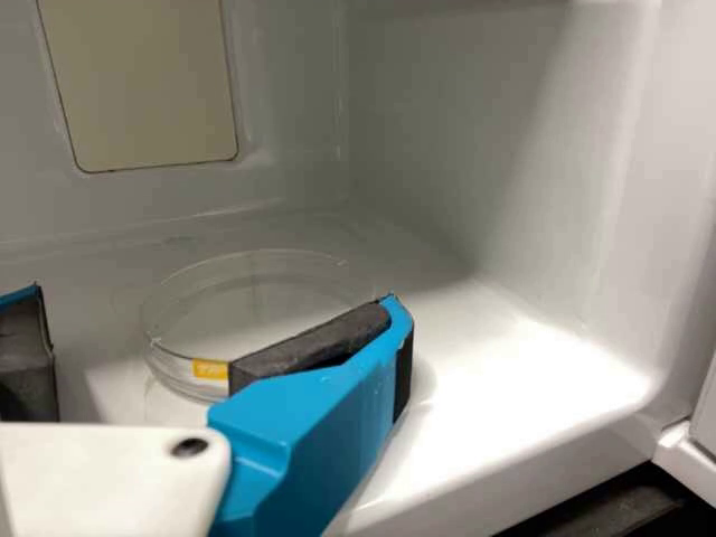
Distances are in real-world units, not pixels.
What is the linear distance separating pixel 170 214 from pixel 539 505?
0.30 m

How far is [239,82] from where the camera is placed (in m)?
0.34

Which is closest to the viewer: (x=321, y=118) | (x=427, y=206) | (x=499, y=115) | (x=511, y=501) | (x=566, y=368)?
(x=511, y=501)

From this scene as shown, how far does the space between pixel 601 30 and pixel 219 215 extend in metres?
0.28

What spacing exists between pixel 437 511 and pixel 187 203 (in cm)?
28.4

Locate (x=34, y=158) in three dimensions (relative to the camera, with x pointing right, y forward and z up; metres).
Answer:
(-0.199, 0.315, 0.066)

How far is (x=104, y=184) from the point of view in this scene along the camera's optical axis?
336mm

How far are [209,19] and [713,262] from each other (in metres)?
0.31

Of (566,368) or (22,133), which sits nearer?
(566,368)

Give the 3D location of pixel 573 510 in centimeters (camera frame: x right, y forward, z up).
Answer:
(8.0, 18.4, -8.9)

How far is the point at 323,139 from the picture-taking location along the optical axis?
0.37m

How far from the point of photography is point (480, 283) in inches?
10.04

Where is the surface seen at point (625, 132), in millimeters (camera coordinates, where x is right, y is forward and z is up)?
(87, 163, 42)

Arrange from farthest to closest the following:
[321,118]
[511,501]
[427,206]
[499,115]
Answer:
[321,118]
[427,206]
[499,115]
[511,501]

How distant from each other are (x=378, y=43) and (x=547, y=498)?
26.3 cm

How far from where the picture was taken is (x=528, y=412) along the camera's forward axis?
0.17 metres

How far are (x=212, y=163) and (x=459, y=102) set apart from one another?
0.19 m

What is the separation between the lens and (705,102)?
0.14 metres

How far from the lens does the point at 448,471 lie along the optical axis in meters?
0.15

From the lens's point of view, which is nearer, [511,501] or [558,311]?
[511,501]

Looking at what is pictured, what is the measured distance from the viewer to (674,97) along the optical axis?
0.480ft

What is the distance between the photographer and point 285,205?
15.12 inches

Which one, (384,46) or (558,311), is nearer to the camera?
(558,311)
